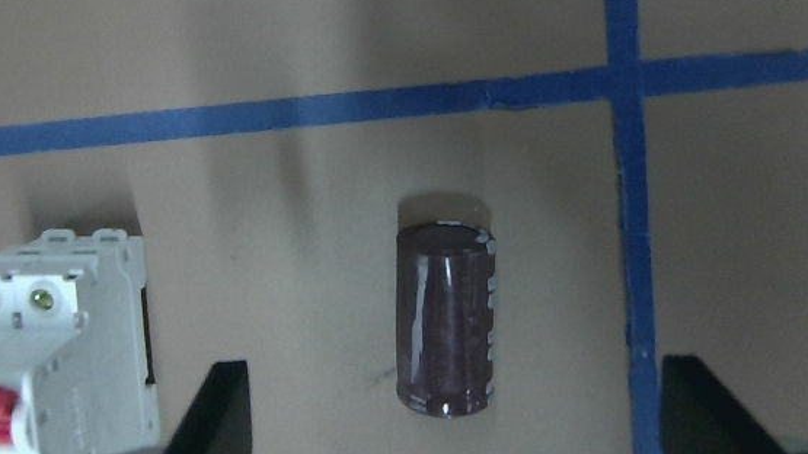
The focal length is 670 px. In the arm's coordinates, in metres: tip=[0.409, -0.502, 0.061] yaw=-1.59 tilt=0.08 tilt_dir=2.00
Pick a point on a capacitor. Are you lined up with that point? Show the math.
Capacitor: pixel (446, 259)
Where the gripper would land: (449, 311)
Gap right in the picture: about -0.001 m
Gap up in the picture: about 0.015 m
Picture right, in the arm's axes = (cos(yaw), sin(yaw)) = (cos(-1.59), sin(-1.59)) = (-0.019, -1.000)
Picture up, in the arm's axes = (-sin(yaw), cos(yaw)) = (1.000, -0.019)
Move = gap right * picture right + gap up * picture up = -0.001 * (-0.019, -1.000) + 0.015 * (1.000, -0.019) = (0.015, 0.001) m
Target = tip + move = (0.409, -0.502) + (0.015, 0.001) = (0.424, -0.501) m
Distance to move = sqrt(0.015^2 + 0.001^2) = 0.015 m
Lined up (within 0.02 m)? 0.015 < 0.02, so yes
